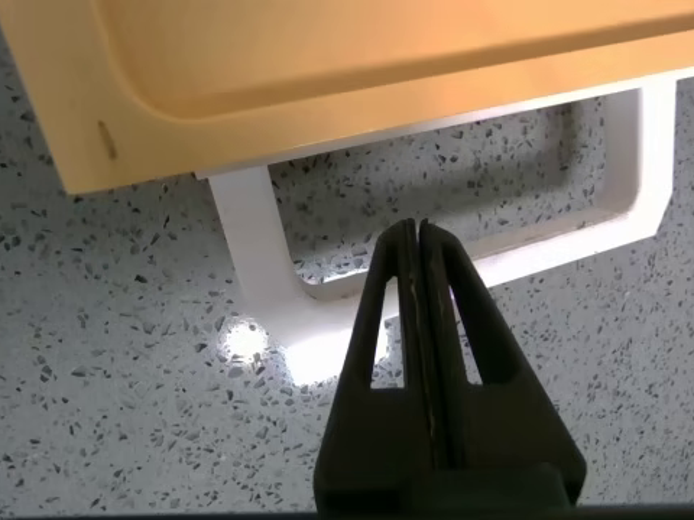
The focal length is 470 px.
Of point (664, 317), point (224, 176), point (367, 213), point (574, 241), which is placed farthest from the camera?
point (664, 317)

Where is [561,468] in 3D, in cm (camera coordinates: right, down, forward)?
(3.0, 2.9, 6.3)

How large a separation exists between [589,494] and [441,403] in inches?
9.02

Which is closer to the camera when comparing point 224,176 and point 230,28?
point 230,28

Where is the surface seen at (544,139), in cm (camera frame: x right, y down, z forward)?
(8.0, -4.9, 18.3)

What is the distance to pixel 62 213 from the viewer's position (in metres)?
0.148

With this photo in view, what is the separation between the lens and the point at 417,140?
6.68 inches

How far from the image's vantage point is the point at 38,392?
0.159 metres

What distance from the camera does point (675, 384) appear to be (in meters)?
0.241

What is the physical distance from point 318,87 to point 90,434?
5.90 inches

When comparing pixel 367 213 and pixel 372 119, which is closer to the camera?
pixel 372 119

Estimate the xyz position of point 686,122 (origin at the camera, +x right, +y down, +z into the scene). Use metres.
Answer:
(0.153, -0.062, 0.199)

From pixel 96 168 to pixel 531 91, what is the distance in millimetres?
80

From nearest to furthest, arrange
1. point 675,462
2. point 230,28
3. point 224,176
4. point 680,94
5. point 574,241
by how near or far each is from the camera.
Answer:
point 230,28, point 224,176, point 574,241, point 680,94, point 675,462

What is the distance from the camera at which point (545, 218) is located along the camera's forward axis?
7.57 inches

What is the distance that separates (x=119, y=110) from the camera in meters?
0.075

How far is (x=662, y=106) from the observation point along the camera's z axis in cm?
14.2

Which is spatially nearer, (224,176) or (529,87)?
(529,87)

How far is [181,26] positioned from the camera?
0.250 ft

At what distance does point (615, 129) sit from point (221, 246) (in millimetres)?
139

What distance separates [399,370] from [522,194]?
0.088 meters

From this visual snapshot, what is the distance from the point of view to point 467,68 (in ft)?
0.288

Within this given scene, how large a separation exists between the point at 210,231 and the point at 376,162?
0.062 meters
